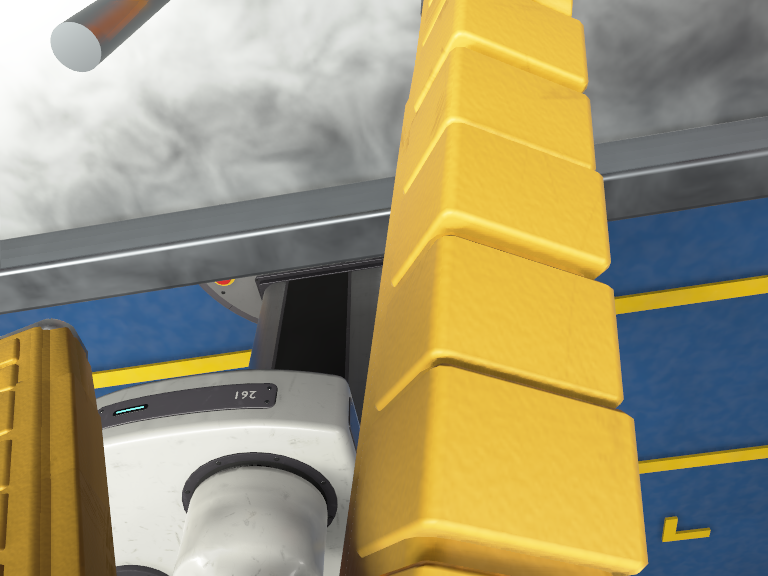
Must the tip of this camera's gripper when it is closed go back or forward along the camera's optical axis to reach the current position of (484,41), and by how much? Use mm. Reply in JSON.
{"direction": "back", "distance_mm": 70}

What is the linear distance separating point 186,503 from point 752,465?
2008 millimetres

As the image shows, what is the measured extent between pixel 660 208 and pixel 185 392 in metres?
0.448

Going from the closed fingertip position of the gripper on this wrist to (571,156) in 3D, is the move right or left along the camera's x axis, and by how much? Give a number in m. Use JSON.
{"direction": "right", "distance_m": 0.028}

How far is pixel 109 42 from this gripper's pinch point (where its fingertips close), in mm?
202

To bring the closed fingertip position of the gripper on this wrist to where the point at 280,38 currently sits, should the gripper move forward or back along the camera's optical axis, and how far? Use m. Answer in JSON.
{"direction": "forward", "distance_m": 0.297}

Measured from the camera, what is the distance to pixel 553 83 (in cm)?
7.1

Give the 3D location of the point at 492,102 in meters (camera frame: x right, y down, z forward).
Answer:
(0.011, -0.019, 0.065)

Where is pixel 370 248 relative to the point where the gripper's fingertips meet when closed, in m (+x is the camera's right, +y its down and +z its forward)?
(-0.001, -0.031, 0.332)

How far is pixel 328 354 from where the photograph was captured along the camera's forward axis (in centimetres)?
107.3

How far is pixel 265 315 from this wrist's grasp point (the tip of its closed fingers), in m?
1.076

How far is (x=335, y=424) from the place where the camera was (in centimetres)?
59.4

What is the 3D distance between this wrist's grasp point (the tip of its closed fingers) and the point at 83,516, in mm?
65

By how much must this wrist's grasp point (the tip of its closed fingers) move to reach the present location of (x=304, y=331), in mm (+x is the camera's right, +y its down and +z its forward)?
(-131, 74, 993)

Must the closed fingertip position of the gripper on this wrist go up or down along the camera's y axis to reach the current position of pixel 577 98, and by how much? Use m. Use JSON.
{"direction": "up", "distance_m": 0.023}

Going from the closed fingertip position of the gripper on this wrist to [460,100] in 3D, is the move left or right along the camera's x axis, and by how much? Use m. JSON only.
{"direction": "right", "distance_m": 0.017}

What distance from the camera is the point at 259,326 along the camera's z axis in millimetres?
1179

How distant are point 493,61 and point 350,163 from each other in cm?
43.1

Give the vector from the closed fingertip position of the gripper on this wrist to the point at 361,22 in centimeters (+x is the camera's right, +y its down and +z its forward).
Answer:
(-0.6, -18.1, 29.2)

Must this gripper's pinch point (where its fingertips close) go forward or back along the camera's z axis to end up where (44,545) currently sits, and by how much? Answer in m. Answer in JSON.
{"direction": "back", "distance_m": 0.049}
